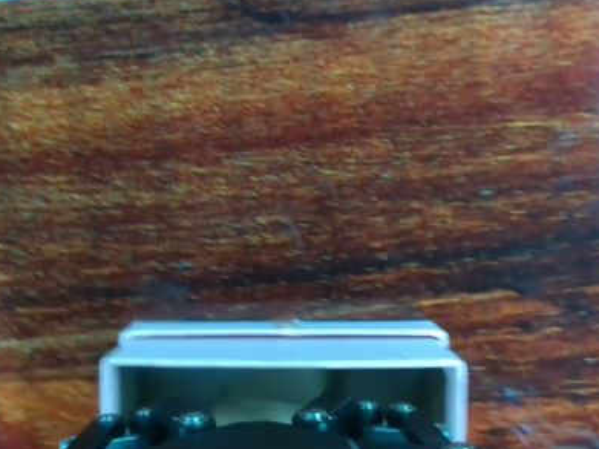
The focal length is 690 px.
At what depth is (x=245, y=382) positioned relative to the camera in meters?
0.351

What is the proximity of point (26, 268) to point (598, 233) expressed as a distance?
0.294 m

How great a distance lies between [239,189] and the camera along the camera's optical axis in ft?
1.162

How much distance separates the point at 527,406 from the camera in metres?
0.367

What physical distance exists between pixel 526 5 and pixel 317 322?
0.628 ft

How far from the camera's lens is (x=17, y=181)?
348 millimetres

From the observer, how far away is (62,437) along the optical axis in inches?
13.96

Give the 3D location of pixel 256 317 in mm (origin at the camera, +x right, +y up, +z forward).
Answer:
(-22, -48, 357)

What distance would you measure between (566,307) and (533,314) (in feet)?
0.055

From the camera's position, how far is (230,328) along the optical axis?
33.6 centimetres

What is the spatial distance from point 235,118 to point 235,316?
102 mm

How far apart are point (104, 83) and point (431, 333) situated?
20.3 centimetres

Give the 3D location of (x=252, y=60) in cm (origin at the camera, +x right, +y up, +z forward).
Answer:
(-2.4, 8.3, 35.2)

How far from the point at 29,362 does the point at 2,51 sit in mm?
160

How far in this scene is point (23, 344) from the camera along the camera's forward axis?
351 mm

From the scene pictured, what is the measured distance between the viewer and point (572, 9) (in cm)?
35.9

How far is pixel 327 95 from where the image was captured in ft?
1.162

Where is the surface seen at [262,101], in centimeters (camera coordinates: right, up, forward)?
(-1.9, 6.3, 35.3)
